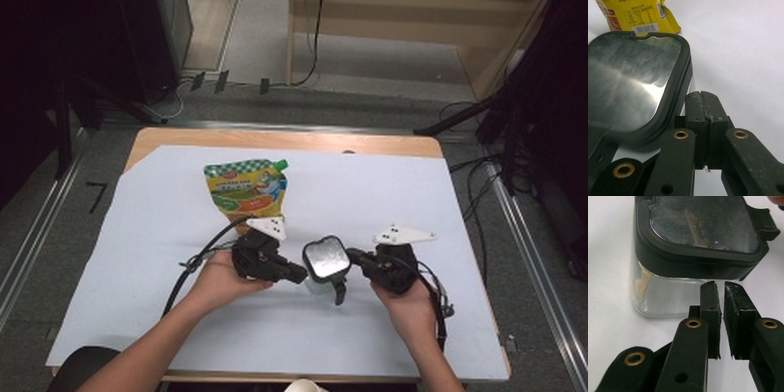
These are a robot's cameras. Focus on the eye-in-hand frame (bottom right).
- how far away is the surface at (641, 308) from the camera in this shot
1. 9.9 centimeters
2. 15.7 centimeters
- 2
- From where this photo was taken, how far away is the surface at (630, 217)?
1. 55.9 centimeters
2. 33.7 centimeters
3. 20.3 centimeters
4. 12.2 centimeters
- 3
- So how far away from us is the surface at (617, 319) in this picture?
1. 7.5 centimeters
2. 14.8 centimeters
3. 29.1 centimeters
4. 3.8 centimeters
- 2
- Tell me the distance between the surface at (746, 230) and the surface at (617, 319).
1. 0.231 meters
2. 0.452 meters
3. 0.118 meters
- 3
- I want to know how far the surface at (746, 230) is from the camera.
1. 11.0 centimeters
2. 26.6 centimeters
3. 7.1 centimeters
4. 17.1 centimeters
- 1
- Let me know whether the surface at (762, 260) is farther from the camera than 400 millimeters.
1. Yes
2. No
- 2
